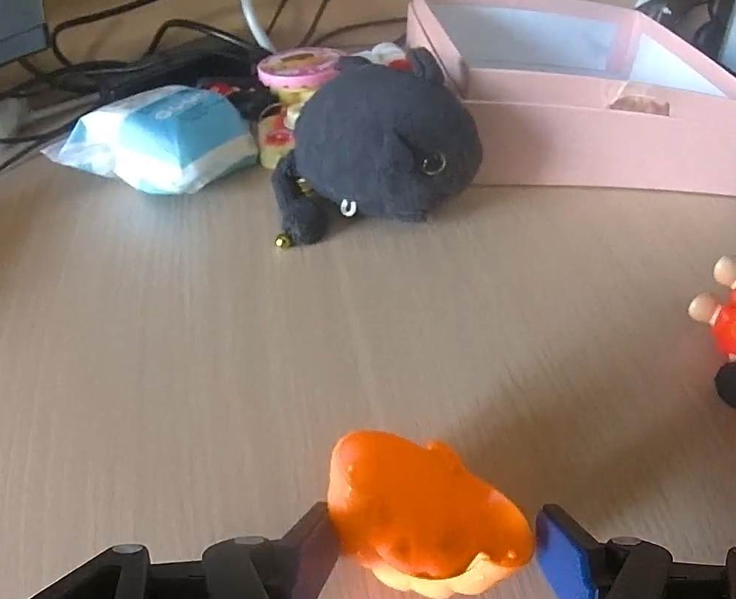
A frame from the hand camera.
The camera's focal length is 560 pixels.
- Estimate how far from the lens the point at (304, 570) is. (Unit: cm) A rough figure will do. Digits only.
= 10
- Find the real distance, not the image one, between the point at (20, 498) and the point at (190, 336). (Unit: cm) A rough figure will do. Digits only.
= 9
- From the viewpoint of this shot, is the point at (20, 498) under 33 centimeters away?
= yes
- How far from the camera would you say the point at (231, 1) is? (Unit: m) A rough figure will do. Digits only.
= 0.40
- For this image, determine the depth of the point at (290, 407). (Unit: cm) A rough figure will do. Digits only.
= 19
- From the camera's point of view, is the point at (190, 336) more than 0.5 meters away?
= no
